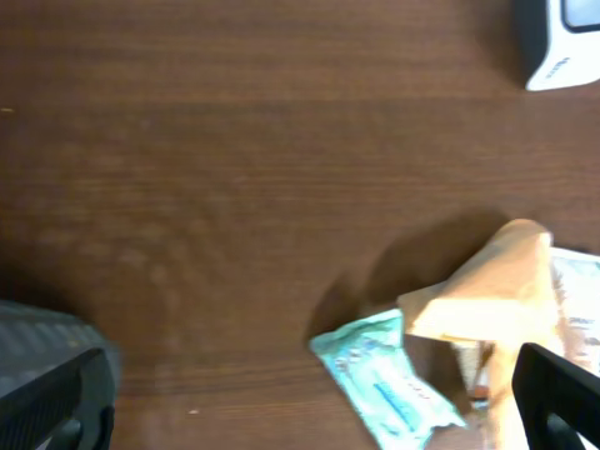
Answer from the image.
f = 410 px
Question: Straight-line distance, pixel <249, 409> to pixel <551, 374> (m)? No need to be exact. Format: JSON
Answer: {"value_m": 0.32}

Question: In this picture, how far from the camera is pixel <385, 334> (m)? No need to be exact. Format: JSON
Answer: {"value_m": 0.33}

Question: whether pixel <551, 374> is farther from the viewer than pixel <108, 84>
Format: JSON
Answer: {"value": false}

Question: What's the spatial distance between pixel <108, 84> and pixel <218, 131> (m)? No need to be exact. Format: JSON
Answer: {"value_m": 0.12}

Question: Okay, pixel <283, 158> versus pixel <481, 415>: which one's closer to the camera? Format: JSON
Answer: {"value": "pixel <481, 415>"}

